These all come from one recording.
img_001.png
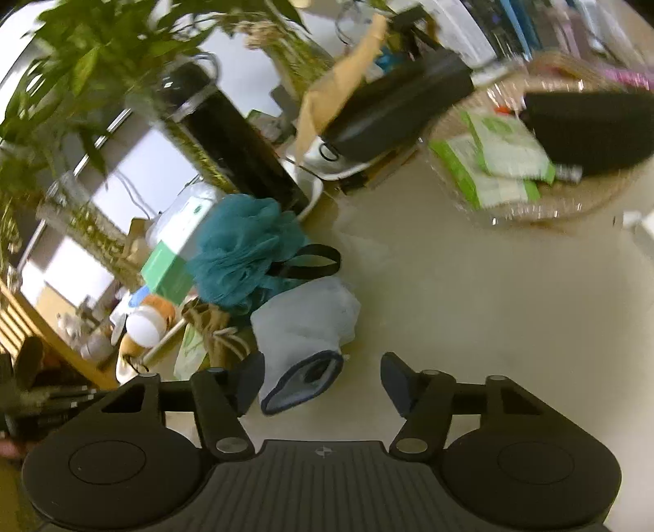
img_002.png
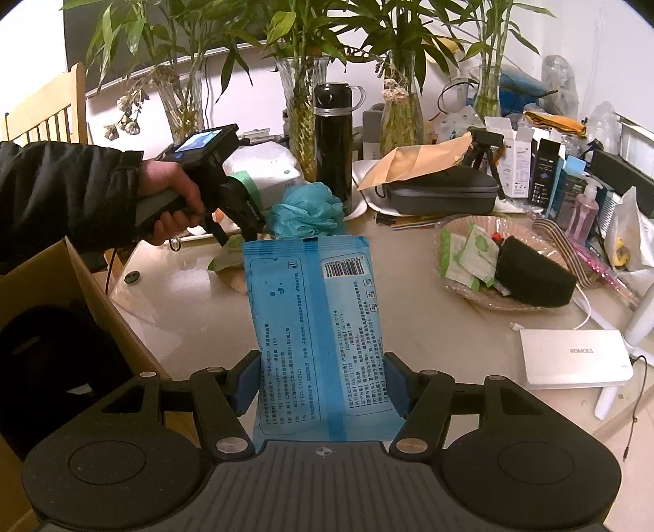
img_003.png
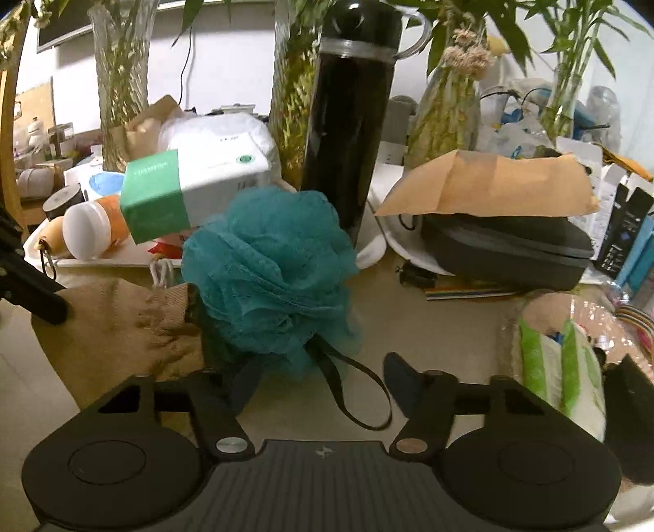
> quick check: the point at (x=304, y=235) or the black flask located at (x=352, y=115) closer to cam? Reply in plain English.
That would be the point at (x=304, y=235).
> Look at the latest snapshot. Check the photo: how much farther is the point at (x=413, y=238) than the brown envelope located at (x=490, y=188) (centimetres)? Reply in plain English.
The point at (x=413, y=238) is farther by 6.9 centimetres.
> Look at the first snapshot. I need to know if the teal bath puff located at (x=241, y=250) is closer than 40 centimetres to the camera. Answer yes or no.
Yes.
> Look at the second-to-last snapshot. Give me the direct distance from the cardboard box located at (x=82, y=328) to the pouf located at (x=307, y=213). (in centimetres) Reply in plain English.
Looks like 31.1 centimetres.
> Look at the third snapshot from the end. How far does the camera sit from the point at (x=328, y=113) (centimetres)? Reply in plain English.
The point at (x=328, y=113) sits about 29.0 centimetres away.
